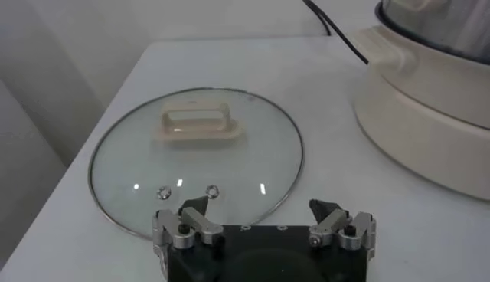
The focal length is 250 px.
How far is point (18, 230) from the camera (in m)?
0.512
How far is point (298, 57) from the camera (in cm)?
52.5
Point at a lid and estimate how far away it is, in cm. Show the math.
Position in the image: (208, 141)
Endpoints: (89, 174), (302, 145)
Size in pixels = √((302 − 89)² + (174 − 145)²) = 215 px
Actual size ≈ 26.6 cm
Depth = focal length × actual size ÷ size in pixels = 250 × 26.6 ÷ 215 = 30.9 cm
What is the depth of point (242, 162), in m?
0.309
